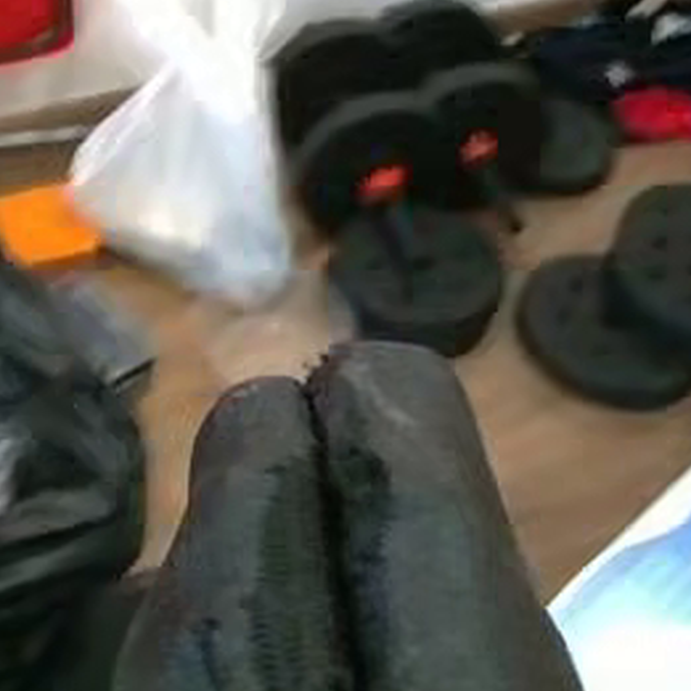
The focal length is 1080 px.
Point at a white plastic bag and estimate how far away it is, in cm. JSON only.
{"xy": [176, 176], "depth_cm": 116.8}
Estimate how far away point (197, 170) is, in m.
1.16
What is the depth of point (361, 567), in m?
0.07
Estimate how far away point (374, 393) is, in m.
0.08
